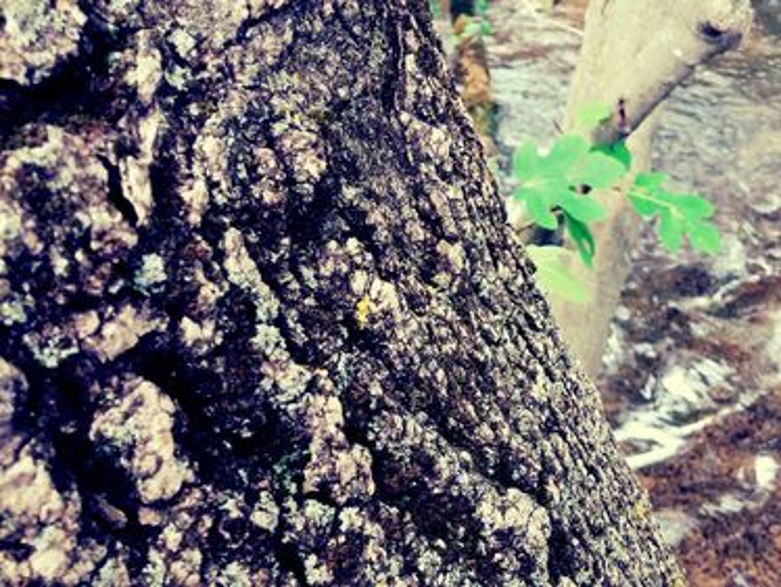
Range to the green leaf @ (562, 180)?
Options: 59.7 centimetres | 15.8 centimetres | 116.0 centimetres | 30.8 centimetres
116.0 centimetres
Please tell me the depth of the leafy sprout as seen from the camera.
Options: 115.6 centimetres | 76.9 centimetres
115.6 centimetres
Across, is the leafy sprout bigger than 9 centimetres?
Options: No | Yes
Yes
